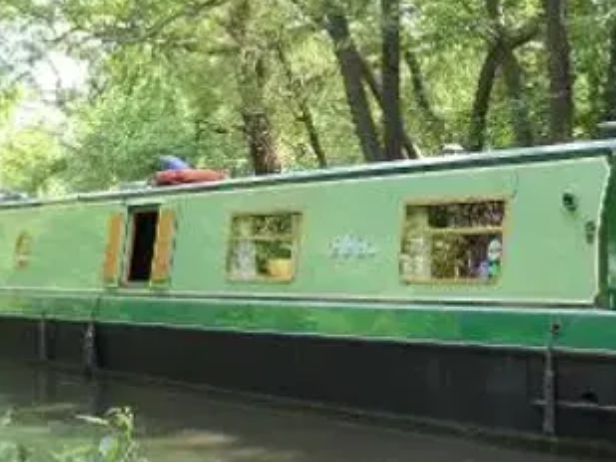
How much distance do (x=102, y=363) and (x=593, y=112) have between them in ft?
21.2

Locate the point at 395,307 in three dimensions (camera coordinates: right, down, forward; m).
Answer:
(0.70, 0.61, 10.84)

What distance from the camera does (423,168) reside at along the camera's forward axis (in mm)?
10965

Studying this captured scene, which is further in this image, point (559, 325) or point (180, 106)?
point (180, 106)

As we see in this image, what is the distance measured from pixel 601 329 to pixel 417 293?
2.02 metres

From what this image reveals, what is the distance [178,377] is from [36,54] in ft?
27.0

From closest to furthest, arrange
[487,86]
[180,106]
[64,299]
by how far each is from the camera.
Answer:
[64,299] → [487,86] → [180,106]

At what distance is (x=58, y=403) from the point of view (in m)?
13.1

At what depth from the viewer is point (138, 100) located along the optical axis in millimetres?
25745

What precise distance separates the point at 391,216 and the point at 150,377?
154 inches

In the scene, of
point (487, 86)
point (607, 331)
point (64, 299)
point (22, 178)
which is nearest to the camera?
point (607, 331)

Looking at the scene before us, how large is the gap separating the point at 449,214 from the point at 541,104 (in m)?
5.53

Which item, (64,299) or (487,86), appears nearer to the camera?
(64,299)

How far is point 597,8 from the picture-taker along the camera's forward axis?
13.9 m

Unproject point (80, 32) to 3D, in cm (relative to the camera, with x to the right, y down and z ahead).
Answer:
(-319, -279, 1952)

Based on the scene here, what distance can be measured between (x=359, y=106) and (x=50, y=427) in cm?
874

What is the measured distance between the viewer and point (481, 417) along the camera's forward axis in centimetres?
998

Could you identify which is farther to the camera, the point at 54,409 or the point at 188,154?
the point at 188,154

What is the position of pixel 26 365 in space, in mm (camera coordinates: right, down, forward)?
(-3282, 1576, 16199)

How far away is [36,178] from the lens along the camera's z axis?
32877 millimetres

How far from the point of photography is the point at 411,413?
10.6 m

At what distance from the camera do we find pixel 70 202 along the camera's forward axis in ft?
52.3

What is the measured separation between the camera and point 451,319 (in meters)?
10.2
